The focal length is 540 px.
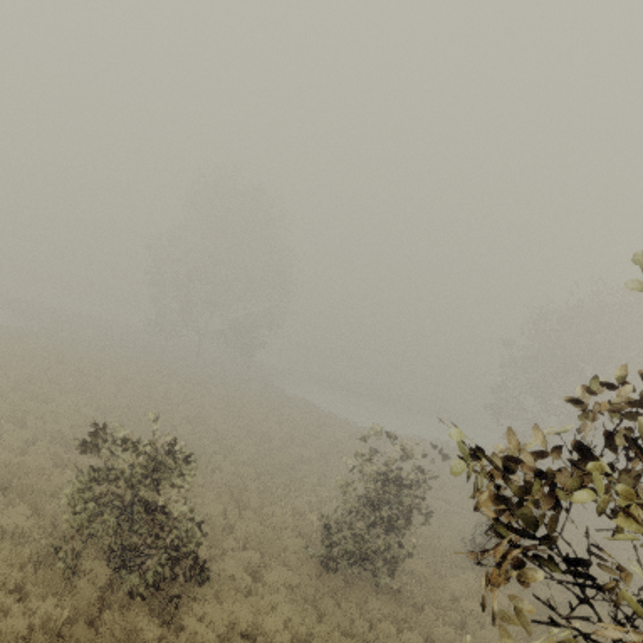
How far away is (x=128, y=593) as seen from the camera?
10.7 metres

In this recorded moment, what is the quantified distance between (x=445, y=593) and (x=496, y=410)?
2785cm

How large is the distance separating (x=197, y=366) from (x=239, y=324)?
5021 mm

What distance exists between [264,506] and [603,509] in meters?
16.3

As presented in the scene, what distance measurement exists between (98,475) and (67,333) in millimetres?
33598

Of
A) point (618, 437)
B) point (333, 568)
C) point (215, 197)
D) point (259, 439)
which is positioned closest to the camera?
point (618, 437)

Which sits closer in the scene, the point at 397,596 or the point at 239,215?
the point at 397,596

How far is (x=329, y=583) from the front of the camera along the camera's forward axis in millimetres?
14030

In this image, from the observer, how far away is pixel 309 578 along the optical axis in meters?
13.8

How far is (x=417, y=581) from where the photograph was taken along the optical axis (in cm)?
1632

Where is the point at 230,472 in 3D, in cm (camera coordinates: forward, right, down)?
(1967, -335, 523)

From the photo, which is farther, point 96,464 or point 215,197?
point 215,197

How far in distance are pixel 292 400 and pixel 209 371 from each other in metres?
7.26

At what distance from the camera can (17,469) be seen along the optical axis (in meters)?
13.4

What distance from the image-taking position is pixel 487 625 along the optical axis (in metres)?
14.9

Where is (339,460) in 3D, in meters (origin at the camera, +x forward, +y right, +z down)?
(27.14, 0.64, 6.46)

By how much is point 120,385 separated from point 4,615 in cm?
2020

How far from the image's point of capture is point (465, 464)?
250cm

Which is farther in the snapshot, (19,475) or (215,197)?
(215,197)

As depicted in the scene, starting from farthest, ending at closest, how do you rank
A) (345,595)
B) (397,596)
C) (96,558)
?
(397,596) → (345,595) → (96,558)
